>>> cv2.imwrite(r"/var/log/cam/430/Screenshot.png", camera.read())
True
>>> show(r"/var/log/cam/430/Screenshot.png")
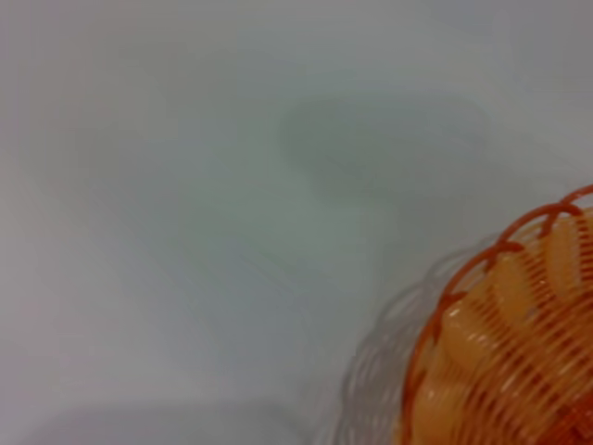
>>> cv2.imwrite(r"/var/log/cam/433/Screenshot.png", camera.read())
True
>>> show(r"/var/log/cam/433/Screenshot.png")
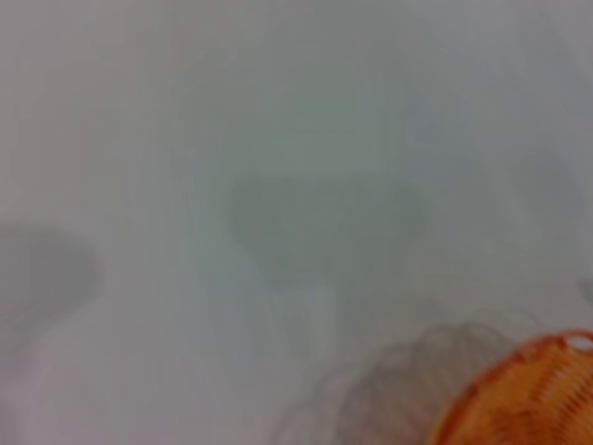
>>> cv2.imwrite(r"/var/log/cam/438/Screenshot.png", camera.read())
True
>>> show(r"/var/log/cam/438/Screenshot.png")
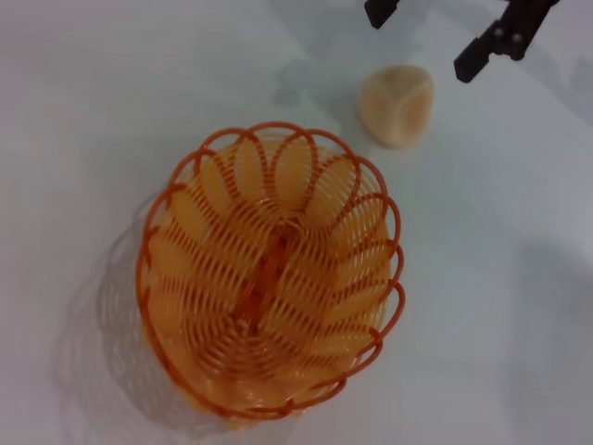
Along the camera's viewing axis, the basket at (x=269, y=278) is 31.4 cm out.
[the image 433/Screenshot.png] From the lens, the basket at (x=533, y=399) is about 25.6 cm away.
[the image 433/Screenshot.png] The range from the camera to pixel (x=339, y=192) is 27.9 cm.
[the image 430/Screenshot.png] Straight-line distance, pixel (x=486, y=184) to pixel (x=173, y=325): 16.1 cm.
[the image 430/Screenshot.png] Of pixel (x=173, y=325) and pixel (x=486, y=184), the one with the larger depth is pixel (x=486, y=184).
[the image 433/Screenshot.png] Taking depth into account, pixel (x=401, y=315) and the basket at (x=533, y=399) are 6.7 cm apart.
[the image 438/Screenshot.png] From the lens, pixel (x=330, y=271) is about 32.6 cm away.
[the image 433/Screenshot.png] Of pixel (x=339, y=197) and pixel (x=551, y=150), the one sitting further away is pixel (x=551, y=150).
